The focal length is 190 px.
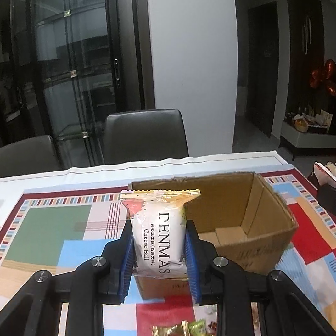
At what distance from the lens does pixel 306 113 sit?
6.565 feet

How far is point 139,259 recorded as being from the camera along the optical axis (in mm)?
94

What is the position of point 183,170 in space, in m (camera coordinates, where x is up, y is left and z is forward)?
(-0.009, -0.051, 0.628)

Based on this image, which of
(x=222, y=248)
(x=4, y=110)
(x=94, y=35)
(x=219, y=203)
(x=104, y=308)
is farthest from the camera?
(x=4, y=110)

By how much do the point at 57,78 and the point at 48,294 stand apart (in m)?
1.573

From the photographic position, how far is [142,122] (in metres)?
0.876

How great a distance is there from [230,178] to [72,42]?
56.30 inches

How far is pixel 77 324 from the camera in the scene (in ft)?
0.128

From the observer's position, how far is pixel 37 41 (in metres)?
0.998

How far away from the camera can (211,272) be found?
0.228 feet

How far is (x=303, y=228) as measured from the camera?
1.245 feet

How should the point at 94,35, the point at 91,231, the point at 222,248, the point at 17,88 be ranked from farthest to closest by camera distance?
the point at 17,88 > the point at 94,35 > the point at 91,231 > the point at 222,248

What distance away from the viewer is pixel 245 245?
0.208 m

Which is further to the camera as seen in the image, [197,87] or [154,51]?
[197,87]

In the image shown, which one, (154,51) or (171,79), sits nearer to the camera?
(154,51)

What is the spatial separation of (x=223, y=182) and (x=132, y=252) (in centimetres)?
27.3

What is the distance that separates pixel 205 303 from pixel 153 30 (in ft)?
4.382

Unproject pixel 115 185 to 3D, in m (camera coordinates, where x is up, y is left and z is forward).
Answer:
(-0.052, 0.157, 0.568)

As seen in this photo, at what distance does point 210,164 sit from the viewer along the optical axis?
652mm

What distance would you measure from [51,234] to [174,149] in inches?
25.21

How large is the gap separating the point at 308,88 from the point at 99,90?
8.196 feet

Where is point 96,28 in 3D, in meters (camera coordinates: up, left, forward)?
(0.994, 0.488, 1.039)
